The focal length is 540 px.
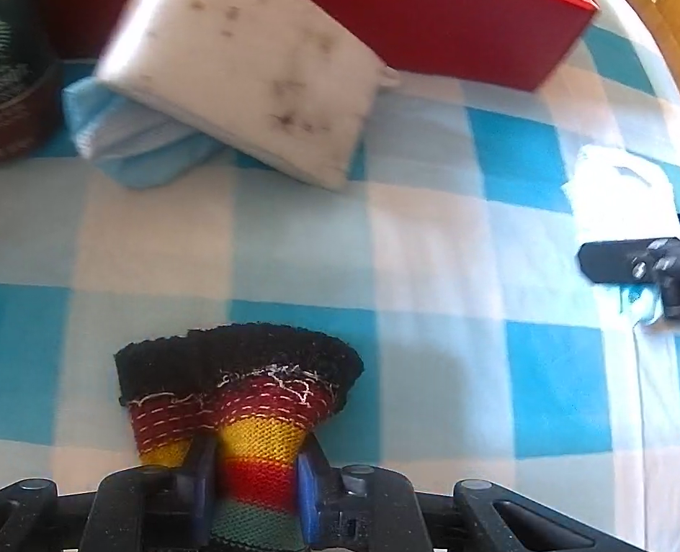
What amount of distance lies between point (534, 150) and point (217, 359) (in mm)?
197

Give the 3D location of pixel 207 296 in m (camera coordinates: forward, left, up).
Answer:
(0.183, 0.046, -0.007)

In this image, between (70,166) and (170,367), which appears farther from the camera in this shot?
(70,166)

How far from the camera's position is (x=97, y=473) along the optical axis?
148mm

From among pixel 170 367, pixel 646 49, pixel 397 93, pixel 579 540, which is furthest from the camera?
pixel 646 49

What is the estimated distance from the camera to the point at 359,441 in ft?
0.580

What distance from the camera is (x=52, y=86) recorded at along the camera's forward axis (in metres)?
0.170

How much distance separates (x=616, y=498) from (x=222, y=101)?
21.8 cm

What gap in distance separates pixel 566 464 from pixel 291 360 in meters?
0.129

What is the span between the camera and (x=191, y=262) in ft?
0.612

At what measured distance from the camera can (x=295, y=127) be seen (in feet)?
0.600

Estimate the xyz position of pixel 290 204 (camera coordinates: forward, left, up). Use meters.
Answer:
(0.207, 0.019, 0.028)

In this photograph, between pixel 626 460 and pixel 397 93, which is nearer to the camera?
pixel 626 460

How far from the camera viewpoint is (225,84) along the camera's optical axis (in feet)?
0.522

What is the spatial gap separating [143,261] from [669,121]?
0.342 metres

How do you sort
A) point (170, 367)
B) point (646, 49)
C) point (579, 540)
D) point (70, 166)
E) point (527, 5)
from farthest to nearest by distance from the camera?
point (646, 49) > point (527, 5) > point (70, 166) > point (170, 367) > point (579, 540)

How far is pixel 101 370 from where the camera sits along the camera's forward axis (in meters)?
0.162

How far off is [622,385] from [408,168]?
0.136 meters

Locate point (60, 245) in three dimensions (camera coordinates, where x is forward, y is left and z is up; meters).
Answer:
(0.175, 0.100, 0.013)

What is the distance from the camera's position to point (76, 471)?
14.6 cm

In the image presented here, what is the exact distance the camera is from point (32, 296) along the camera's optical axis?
165mm

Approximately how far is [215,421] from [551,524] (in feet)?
0.284
